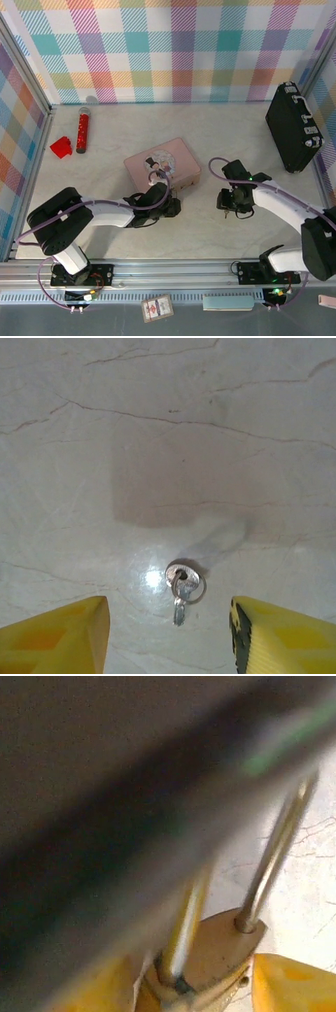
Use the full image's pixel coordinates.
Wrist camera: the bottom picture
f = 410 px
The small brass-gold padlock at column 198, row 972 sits 8 cm from the camera.
